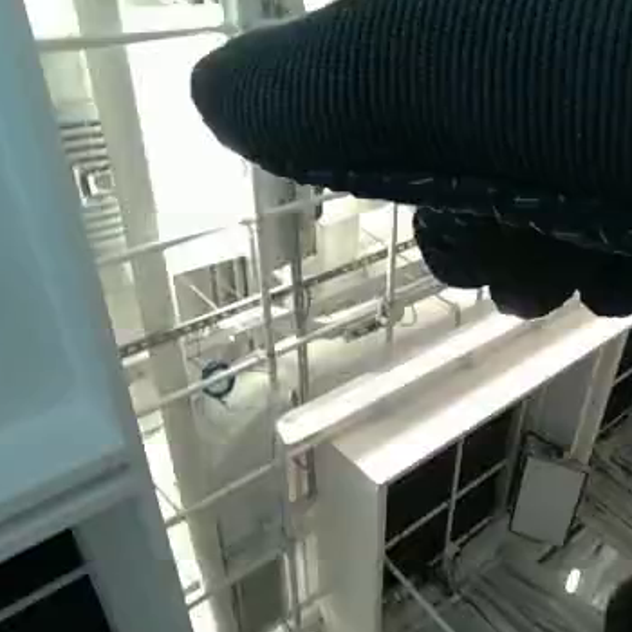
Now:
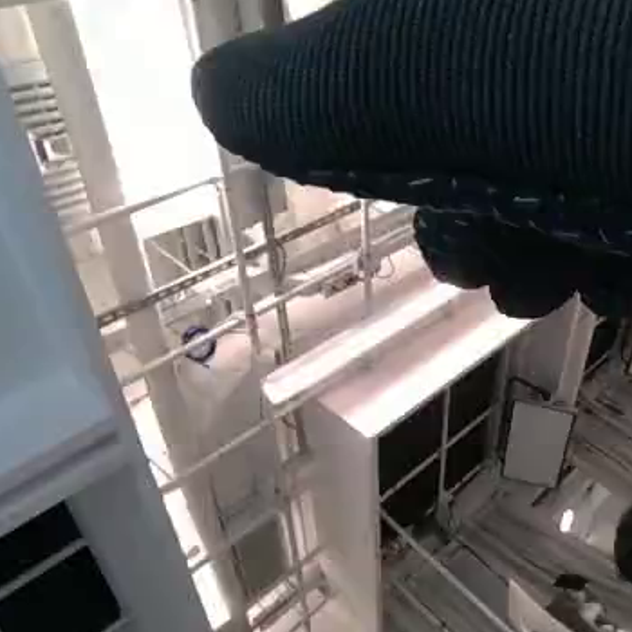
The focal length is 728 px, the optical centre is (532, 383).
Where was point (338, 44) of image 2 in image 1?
on the gripper
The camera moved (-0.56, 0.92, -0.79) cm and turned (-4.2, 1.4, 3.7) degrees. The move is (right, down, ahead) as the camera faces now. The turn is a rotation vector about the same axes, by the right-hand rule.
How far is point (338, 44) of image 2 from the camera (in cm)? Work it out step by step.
Match in image 1: it moves with the camera, so can't triangulate
Estimated depth ~ 7.9 cm
